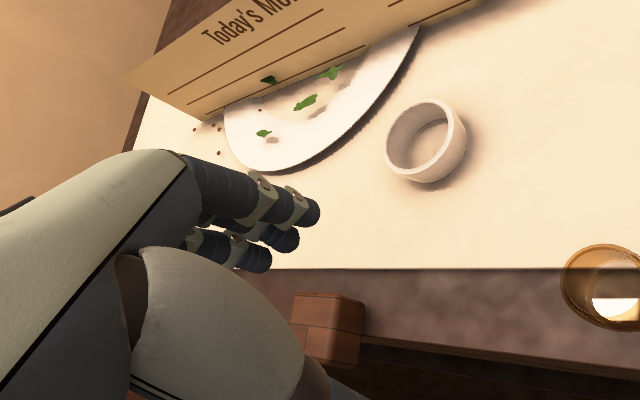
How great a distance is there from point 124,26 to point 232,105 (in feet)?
5.57

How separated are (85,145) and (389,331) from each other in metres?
1.94

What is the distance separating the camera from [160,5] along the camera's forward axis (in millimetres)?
2365

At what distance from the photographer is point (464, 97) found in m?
0.50

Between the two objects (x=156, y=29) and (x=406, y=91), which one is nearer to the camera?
(x=406, y=91)

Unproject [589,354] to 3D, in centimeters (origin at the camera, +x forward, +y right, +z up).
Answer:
(34.7, 19.8, -11.3)

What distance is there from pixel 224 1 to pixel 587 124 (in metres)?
0.93

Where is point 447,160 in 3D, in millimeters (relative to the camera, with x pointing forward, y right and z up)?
(461, 124, 38)

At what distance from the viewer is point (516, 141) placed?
0.44m

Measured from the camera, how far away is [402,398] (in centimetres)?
128.3

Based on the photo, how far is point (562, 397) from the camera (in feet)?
3.35

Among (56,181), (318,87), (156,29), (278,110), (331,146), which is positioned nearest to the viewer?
(331,146)

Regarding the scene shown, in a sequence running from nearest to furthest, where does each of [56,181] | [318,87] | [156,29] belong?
[318,87] → [56,181] → [156,29]

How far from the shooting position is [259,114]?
2.563 ft

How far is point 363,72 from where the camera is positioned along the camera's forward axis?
24.41 inches

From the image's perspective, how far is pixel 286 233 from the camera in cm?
18.5

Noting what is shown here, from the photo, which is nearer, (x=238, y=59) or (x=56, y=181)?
(x=238, y=59)

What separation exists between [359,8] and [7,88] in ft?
5.99

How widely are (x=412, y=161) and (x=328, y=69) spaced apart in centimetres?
24.7

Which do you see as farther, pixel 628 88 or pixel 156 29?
pixel 156 29

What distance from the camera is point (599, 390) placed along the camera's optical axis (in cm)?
44.5

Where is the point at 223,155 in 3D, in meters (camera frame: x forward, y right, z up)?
(0.832, -0.170, 0.078)

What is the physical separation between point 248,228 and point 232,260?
0.57 inches
